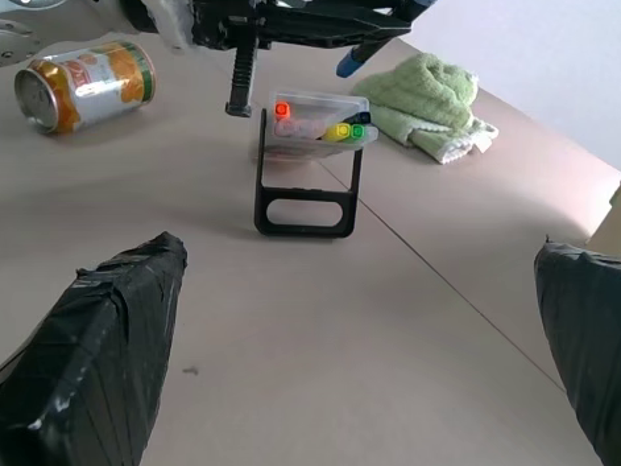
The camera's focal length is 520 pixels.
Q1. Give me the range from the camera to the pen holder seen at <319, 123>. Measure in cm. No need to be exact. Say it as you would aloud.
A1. Thirty-five centimetres.

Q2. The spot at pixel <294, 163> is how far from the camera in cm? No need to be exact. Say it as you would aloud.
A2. Forty-six centimetres.

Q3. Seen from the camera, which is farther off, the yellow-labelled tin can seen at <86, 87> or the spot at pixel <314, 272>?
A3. The yellow-labelled tin can seen at <86, 87>.

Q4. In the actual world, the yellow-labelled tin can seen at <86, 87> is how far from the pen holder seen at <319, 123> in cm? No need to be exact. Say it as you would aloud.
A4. Twenty centimetres.

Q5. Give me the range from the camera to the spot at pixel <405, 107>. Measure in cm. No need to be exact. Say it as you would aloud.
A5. Fifty-three centimetres.

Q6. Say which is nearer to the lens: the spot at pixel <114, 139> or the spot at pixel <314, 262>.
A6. The spot at pixel <314, 262>.

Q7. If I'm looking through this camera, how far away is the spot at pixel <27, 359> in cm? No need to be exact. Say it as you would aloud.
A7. Six centimetres.

